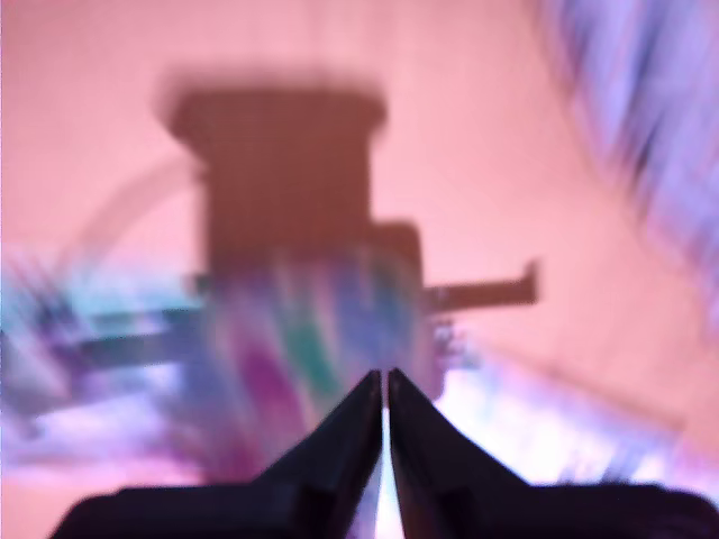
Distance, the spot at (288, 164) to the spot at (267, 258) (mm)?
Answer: 39
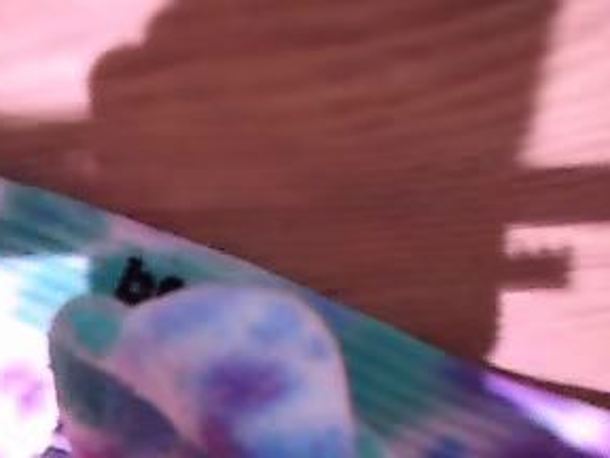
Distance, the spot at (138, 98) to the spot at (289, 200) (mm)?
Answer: 37
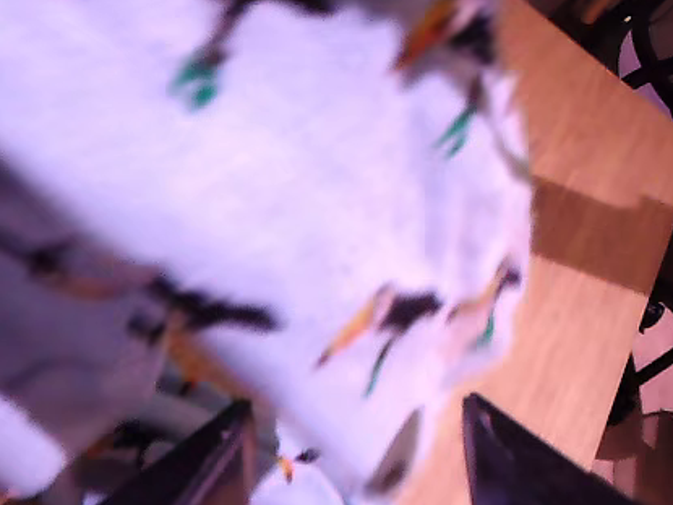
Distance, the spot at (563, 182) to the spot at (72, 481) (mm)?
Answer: 373
